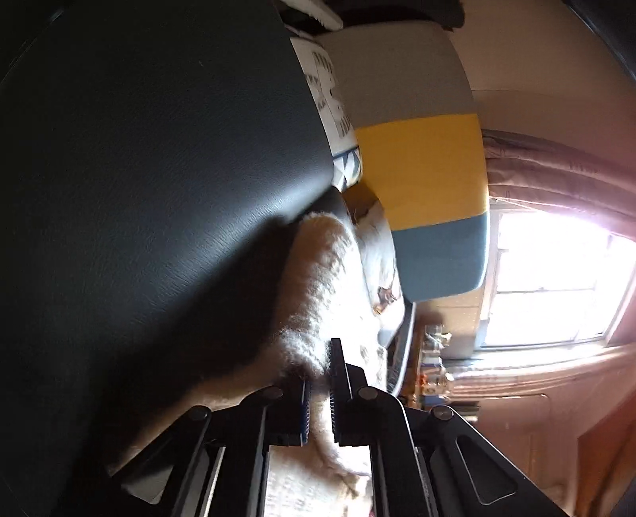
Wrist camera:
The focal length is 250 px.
For this image, determine the depth of the point at <284, 196>.
(A) 5 inches
(B) 4 inches
(C) 7 inches
(D) 10 inches
=> C
Does the point at <504, 377> fall at a range of less than 20 inches from the camera?
(A) No
(B) Yes
=> A
Say which is nearer to the lens: the point at <330, 186> or the point at <418, 431>.
(A) the point at <330, 186>
(B) the point at <418, 431>
=> B
From this vantage point, how far off is the point at <360, 422>?
(A) 3 inches
(B) 13 inches
(C) 28 inches
(D) 6 inches
=> A
Estimate the distance between the camera and the point at <396, 148>.
(A) 204 inches
(B) 102 inches
(C) 25 inches
(D) 51 inches
=> C
Say the depth of the point at <379, 191>.
(A) 29 inches
(B) 19 inches
=> A
